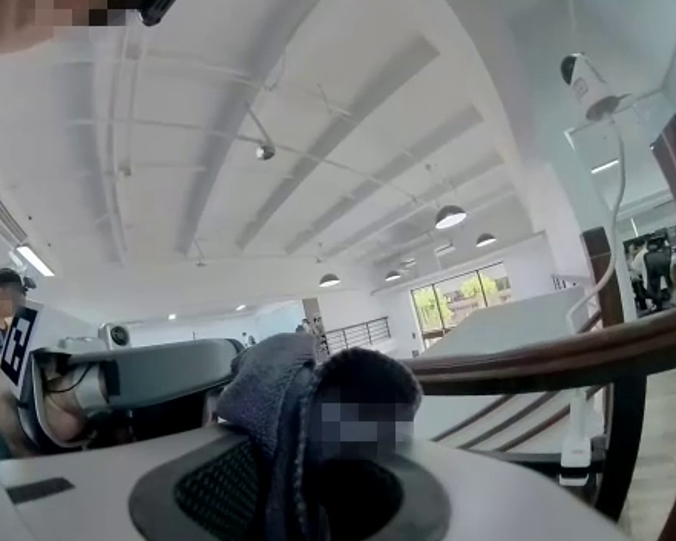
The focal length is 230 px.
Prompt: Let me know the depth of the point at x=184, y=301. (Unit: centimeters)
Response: 466.4 cm.

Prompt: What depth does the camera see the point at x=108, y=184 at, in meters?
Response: 2.052 m.

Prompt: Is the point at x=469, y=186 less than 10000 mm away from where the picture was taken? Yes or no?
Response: Yes.

